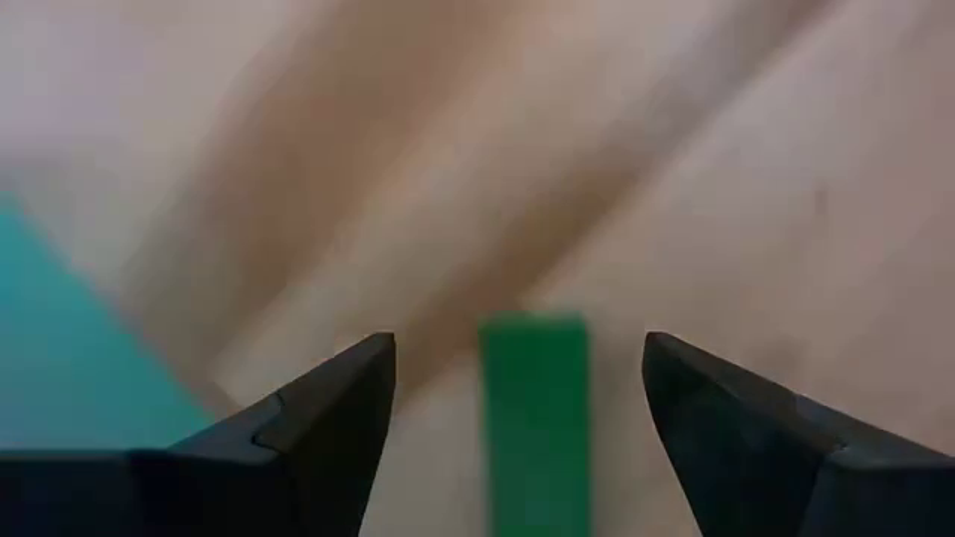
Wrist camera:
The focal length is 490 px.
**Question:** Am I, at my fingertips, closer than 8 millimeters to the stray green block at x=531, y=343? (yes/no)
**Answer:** No

